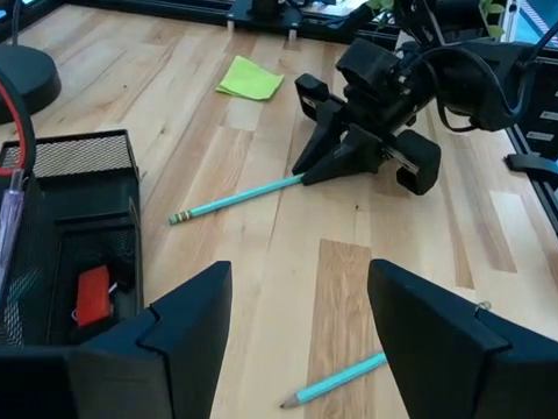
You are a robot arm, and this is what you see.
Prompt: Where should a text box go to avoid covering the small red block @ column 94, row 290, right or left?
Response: right

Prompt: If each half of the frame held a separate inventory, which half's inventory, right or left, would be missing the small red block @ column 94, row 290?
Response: right

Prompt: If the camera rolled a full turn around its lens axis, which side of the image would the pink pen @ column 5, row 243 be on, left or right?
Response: left

